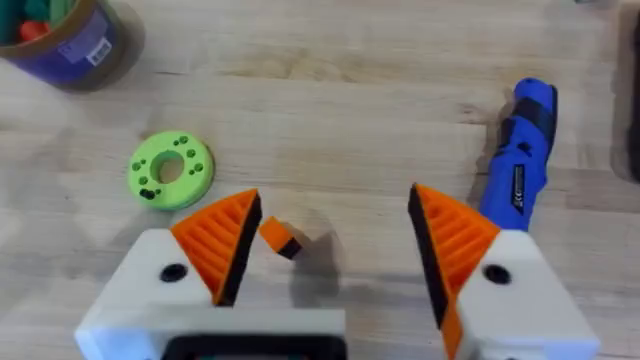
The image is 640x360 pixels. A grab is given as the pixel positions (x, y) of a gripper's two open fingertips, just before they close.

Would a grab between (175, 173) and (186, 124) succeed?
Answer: Yes

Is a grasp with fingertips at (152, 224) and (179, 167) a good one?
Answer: Yes

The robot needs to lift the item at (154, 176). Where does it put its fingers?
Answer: [[176, 170], [205, 135]]

